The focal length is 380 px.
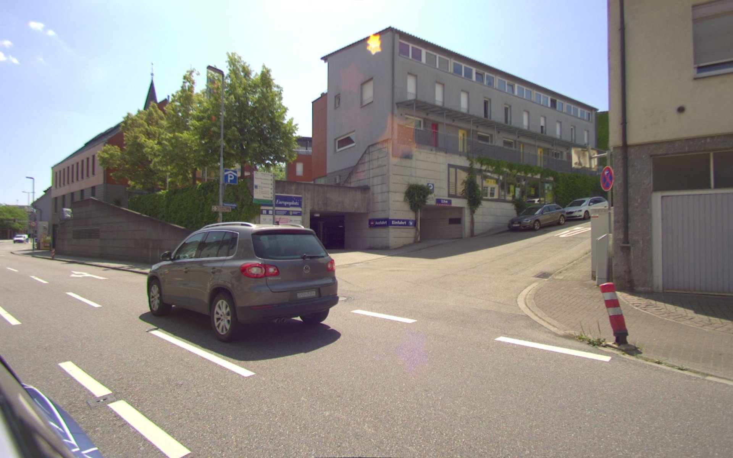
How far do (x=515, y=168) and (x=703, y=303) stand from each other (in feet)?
71.9

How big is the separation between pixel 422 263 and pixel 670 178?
7.95m

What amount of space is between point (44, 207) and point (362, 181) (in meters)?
49.0

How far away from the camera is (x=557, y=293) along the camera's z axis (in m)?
8.52

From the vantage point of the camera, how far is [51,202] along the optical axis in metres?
50.1

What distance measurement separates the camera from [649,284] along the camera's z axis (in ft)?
26.8

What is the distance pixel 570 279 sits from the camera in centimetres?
1001

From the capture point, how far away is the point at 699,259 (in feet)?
25.8

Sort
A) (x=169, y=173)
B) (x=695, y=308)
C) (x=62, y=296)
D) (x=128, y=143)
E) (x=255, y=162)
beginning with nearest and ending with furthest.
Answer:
(x=695, y=308) < (x=62, y=296) < (x=255, y=162) < (x=169, y=173) < (x=128, y=143)

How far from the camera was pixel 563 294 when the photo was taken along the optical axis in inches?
332

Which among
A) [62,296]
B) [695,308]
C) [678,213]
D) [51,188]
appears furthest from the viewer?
[51,188]

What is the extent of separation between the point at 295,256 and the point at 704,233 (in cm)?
846

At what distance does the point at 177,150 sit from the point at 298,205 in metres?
8.43

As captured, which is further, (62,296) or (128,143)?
(128,143)

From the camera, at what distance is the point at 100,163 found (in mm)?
32946

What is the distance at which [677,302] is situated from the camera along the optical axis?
7.19 m

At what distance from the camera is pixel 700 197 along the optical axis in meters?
7.88

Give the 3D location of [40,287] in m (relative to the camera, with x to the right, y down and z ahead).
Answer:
(-9.21, 1.68, 10.94)

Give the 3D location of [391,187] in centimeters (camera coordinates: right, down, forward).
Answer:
(169, -217, 2131)

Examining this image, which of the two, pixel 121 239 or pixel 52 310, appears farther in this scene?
pixel 121 239

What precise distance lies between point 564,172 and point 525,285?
25.8m

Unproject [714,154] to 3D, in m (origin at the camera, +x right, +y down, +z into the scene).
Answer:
(7.31, -1.46, 7.87)
